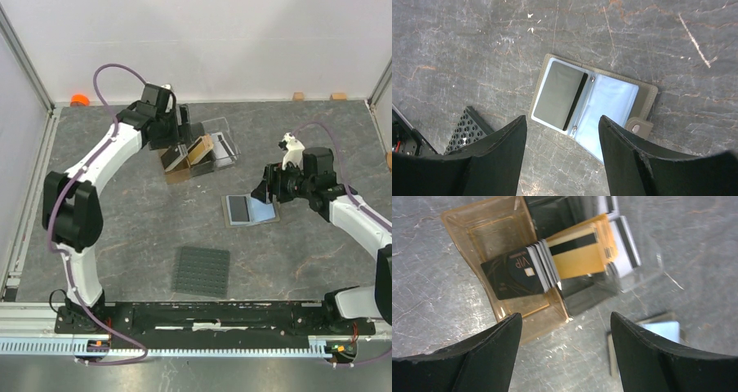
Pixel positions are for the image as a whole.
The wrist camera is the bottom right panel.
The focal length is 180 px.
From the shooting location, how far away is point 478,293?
9.75 inches

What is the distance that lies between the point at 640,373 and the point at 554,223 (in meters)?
0.231

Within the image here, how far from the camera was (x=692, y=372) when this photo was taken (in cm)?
5.2

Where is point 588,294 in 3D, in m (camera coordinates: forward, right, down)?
(0.304, 0.036, 0.000)

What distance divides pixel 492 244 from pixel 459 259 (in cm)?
4.8

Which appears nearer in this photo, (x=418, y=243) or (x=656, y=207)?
(x=418, y=243)

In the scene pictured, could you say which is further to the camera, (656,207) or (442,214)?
(656,207)

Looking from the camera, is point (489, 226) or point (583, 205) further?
point (583, 205)

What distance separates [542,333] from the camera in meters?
0.291

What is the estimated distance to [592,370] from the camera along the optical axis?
1.120 feet

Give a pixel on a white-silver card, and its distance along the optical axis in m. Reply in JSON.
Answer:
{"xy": [624, 249], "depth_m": 0.276}

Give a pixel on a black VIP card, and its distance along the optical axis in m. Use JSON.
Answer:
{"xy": [510, 274], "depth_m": 0.210}

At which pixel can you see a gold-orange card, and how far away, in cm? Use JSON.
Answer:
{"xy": [579, 253], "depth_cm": 22.3}

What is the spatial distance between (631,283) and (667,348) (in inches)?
10.51

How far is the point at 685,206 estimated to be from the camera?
32.9 cm

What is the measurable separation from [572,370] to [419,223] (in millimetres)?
317

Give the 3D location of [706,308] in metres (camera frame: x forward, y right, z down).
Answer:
(0.411, 0.327, 0.032)

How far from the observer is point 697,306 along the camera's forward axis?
1.310 feet

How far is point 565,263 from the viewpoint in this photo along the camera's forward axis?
23.7 cm

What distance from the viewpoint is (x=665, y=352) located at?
0.069 m
